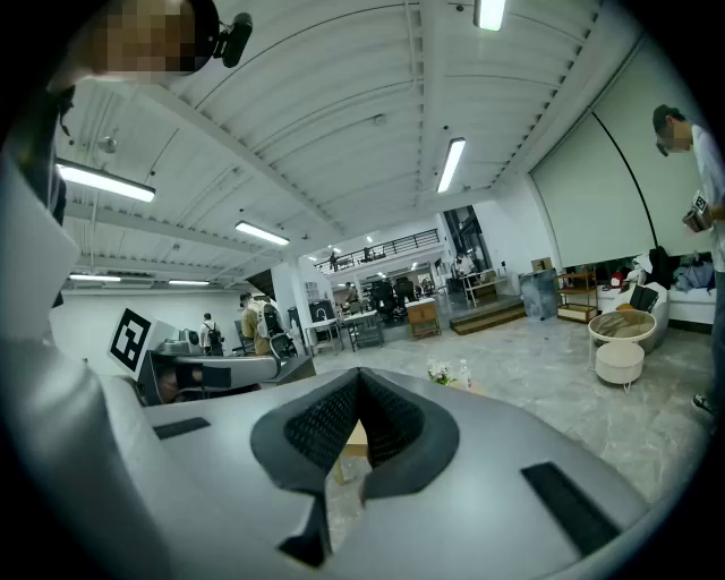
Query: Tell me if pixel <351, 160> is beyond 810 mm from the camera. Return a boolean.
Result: True
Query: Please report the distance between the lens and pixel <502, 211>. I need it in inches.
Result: 123.4 in.
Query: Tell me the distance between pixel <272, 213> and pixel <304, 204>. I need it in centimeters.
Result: 67.1 cm.
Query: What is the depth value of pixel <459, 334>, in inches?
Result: 117.4 in.
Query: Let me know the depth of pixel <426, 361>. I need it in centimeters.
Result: 234.2 cm.
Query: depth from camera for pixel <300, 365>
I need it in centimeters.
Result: 124.0 cm.
